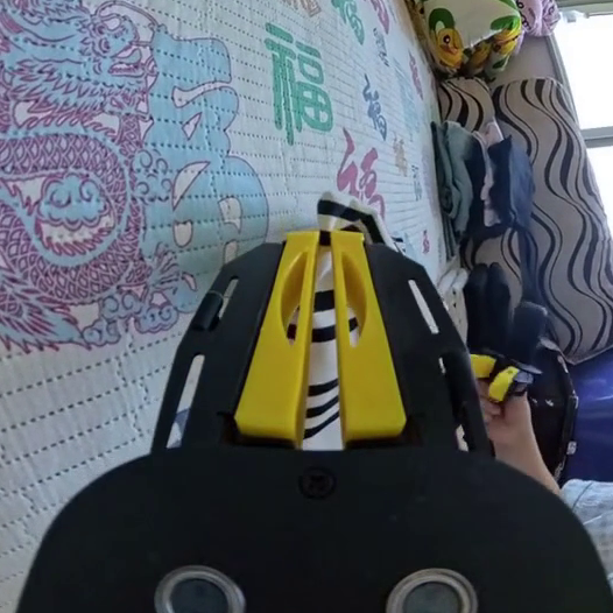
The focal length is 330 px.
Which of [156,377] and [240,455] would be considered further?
[156,377]

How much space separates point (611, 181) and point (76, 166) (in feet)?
5.782

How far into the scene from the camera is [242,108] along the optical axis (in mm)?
175

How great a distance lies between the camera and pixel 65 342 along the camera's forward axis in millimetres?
109

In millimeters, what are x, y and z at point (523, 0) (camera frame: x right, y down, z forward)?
(688, -900, 558)

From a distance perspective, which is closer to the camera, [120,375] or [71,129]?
[71,129]

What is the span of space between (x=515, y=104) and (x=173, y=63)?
3.774ft

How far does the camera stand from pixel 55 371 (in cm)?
10.6

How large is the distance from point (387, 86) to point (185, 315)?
43.9 cm

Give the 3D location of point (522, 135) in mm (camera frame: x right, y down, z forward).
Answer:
(711, -518, 814)

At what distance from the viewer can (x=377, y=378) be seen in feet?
0.248

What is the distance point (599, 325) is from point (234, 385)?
122.6 centimetres

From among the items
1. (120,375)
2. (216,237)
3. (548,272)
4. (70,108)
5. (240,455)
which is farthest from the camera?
(548,272)

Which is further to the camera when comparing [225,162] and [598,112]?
[598,112]

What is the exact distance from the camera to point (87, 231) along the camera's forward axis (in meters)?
0.112

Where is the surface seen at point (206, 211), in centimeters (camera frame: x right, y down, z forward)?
(-5.3, -4.8, 16.1)

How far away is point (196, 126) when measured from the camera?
14.8 cm

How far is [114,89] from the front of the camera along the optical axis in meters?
0.108

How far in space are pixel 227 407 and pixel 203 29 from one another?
0.197 meters

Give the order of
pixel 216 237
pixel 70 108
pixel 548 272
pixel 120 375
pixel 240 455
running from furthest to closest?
pixel 548 272 > pixel 216 237 > pixel 120 375 > pixel 70 108 > pixel 240 455

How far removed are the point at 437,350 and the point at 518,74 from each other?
139.1cm

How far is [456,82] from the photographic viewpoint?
839 mm

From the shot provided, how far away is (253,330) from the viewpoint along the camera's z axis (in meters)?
0.086
